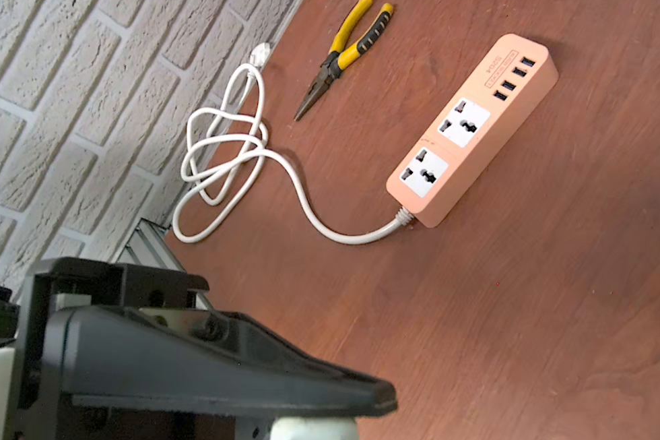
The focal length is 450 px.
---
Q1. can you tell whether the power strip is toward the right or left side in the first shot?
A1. right

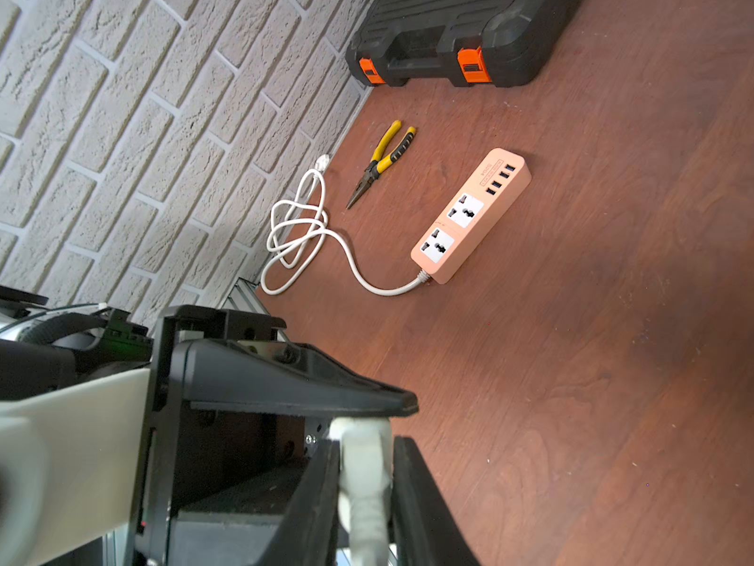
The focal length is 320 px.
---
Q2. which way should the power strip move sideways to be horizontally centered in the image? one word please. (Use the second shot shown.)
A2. left

